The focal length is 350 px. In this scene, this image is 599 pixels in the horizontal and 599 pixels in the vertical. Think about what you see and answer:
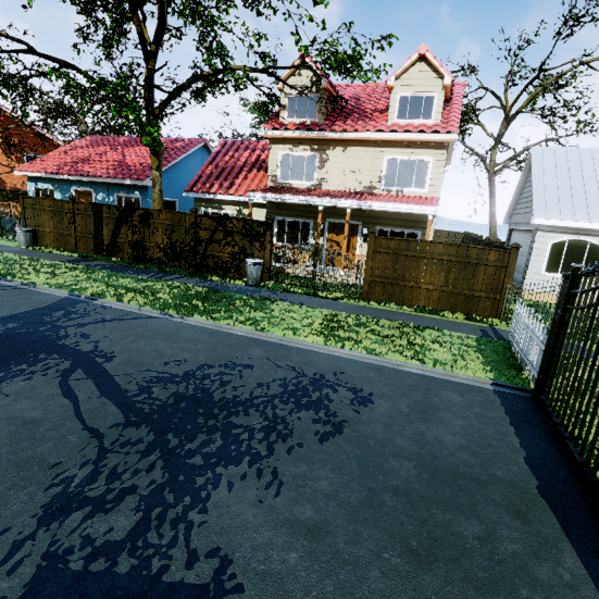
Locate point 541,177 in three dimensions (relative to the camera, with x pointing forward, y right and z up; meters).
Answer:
(14.34, 10.34, 5.20)

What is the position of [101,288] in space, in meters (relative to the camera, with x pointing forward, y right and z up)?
(11.42, -6.29, 0.35)

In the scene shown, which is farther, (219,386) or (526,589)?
(219,386)

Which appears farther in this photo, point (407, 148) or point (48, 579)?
point (407, 148)

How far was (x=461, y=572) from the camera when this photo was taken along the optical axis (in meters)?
3.11

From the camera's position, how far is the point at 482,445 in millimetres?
4947

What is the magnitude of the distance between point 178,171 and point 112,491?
22.2 m

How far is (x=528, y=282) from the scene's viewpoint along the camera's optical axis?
555 inches

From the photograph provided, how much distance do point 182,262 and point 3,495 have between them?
39.5ft

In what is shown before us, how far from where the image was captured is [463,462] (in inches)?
179

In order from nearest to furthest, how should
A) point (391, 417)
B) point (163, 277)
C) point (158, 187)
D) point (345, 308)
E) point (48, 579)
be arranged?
point (48, 579), point (391, 417), point (345, 308), point (163, 277), point (158, 187)

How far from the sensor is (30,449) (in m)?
4.34

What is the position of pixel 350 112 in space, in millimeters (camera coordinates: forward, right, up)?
(15903, 2378, 8618)

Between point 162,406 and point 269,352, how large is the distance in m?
2.72

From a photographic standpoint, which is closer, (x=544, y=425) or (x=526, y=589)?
(x=526, y=589)

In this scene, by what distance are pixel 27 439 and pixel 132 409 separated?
120 cm

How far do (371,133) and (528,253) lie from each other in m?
8.36

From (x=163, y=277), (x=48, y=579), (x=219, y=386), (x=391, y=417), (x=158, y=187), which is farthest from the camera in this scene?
(x=158, y=187)

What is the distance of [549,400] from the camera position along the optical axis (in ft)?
20.5

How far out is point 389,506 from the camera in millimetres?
3794

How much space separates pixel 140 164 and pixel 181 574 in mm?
23060

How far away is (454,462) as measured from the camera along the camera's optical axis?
4545 mm

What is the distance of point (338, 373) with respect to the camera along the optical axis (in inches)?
272
